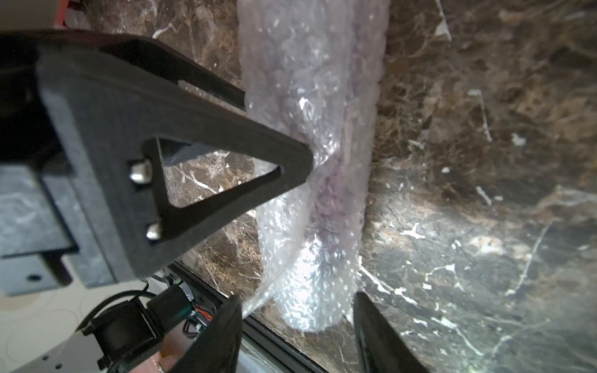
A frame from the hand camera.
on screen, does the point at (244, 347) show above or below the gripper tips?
below
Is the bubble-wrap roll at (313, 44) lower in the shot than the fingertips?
no
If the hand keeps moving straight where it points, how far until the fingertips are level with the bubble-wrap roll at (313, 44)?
0.040 meters
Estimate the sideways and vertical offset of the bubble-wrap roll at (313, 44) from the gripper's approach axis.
0.006 meters right, 0.098 meters up
